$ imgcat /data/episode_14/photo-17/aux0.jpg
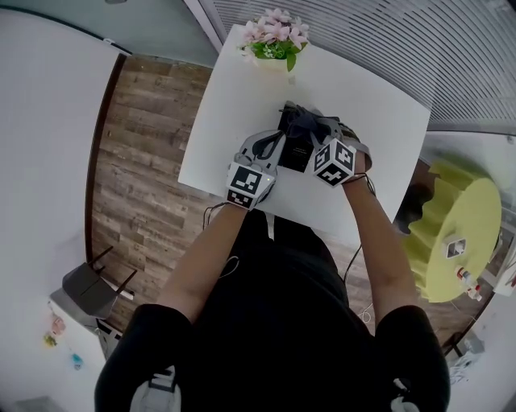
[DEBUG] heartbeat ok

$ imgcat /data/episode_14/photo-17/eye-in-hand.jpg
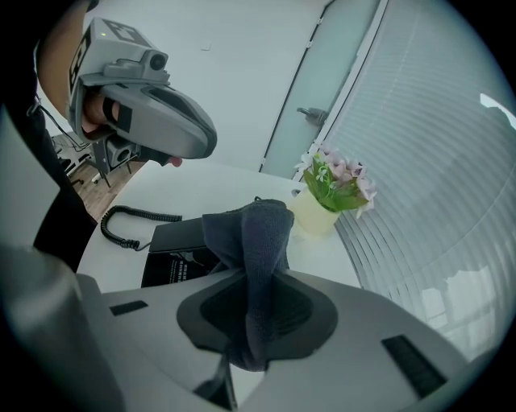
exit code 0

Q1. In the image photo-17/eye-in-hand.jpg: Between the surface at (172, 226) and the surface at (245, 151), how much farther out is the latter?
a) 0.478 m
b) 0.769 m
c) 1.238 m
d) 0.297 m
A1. c

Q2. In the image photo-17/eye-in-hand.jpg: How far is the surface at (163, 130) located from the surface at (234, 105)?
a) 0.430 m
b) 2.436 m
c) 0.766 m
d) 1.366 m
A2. d

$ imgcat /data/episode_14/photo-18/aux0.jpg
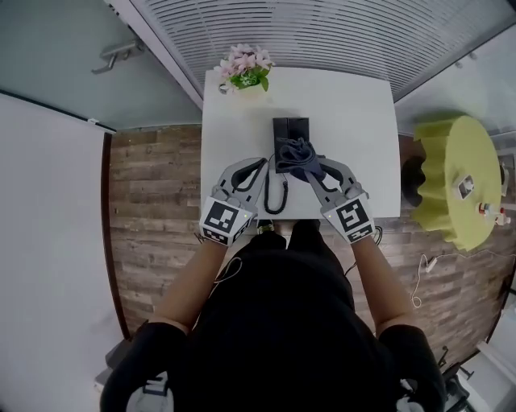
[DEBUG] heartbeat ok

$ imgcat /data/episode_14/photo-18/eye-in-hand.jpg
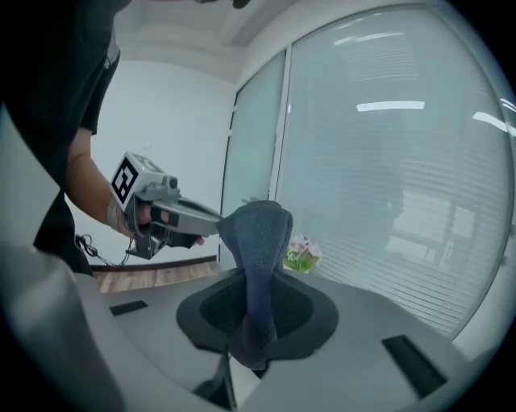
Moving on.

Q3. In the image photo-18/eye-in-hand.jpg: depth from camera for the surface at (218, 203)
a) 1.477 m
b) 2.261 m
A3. a

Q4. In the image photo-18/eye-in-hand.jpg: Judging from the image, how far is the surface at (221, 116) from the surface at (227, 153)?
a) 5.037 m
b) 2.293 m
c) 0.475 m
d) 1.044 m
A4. c

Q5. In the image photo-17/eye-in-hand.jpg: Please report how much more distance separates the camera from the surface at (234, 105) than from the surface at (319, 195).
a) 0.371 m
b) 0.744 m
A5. b

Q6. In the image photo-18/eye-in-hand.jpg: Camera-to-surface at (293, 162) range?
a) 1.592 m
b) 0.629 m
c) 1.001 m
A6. b

